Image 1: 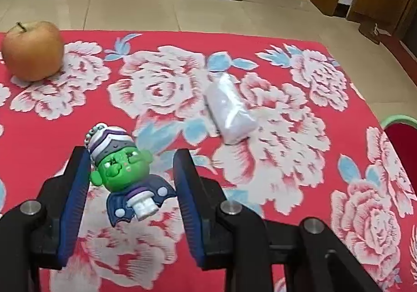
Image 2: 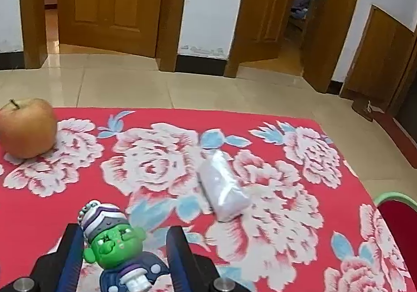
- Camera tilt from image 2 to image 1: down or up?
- down
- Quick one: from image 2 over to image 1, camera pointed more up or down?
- down
